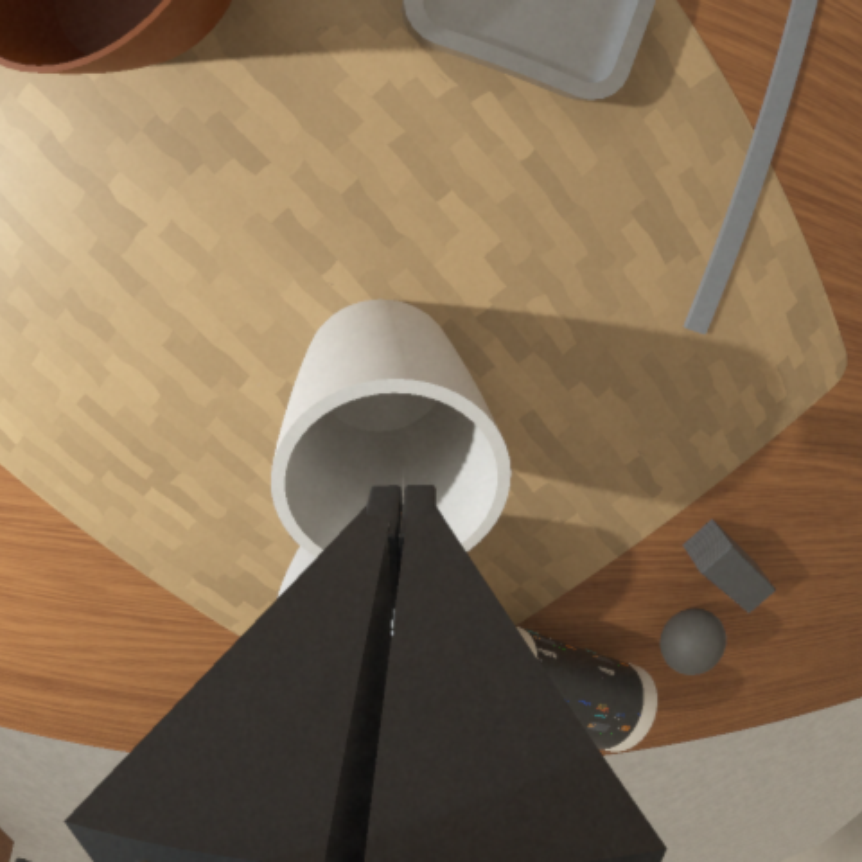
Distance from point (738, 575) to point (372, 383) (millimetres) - 283 mm
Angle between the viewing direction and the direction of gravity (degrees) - 31 deg
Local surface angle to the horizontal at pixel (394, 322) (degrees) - 86 deg
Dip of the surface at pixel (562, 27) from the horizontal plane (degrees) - 0 deg
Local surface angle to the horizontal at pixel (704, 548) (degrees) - 90 deg
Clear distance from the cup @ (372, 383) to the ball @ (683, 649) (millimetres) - 223 mm
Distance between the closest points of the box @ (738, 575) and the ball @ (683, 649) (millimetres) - 18 mm
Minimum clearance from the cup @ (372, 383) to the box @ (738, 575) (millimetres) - 184 mm
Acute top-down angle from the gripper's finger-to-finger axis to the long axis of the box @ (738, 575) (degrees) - 43 deg
